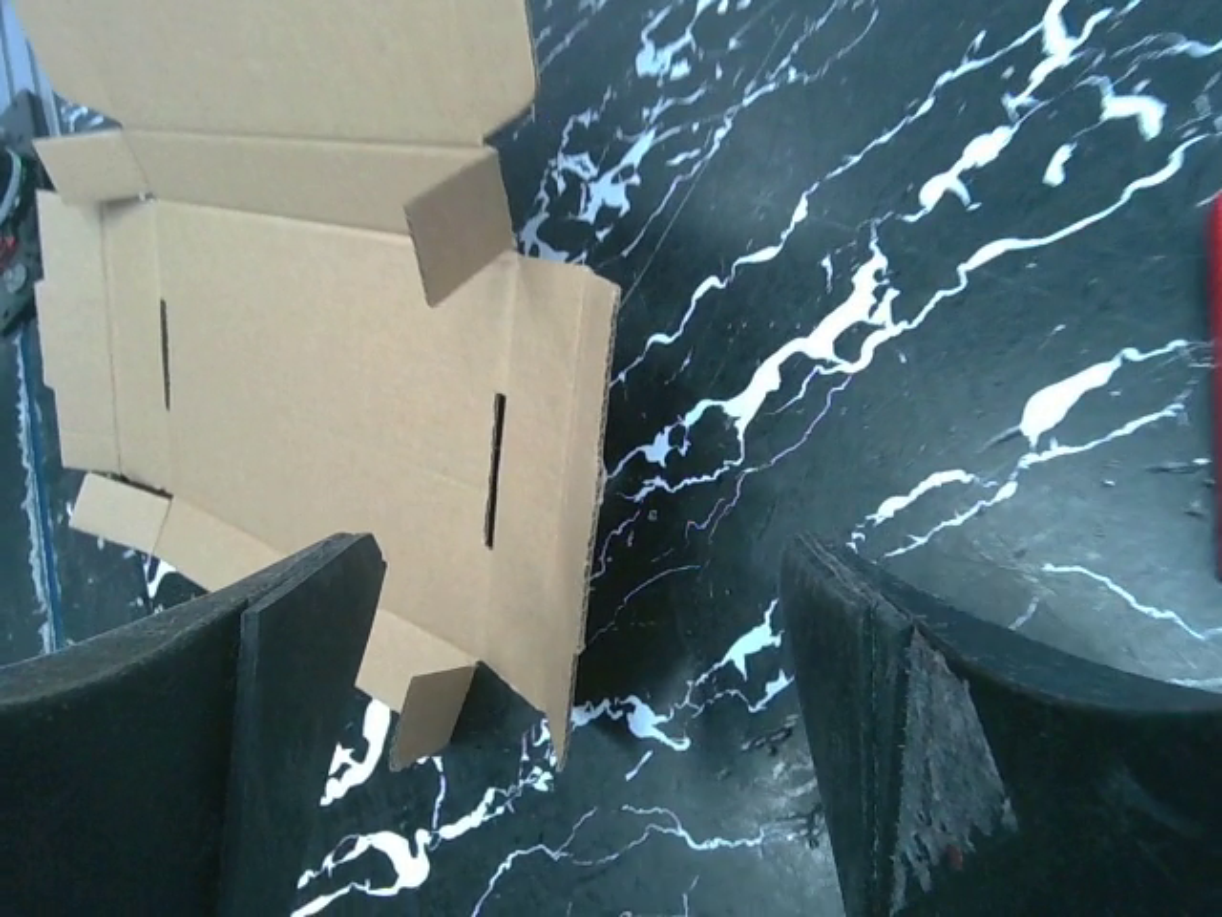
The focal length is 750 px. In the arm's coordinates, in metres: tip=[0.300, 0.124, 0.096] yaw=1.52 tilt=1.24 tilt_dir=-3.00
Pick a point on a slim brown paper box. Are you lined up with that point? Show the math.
Slim brown paper box: at (302, 339)
Spot straight below the gripper: (706, 598)
Gap right in the picture ~ -0.134 m
Gap up in the picture ~ 0.095 m
Picture right, in the arm's axes = (cos(yaw), sin(yaw)) = (cos(1.52), sin(1.52)) = (0.051, 0.999)
Picture up, in the arm's axes = (-sin(yaw), cos(yaw)) = (-0.999, 0.051)
Move = gap right * picture right + gap up * picture up = -0.134 * (0.051, 0.999) + 0.095 * (-0.999, 0.051) = (-0.102, -0.129) m
Goal = tip + move = (0.300, 0.124) + (-0.102, -0.129) = (0.198, -0.005) m
Distance to move = sqrt((-0.102)**2 + (-0.129)**2) = 0.164 m
Lined up (within 0.02 m)? 0.164 >= 0.02, so no
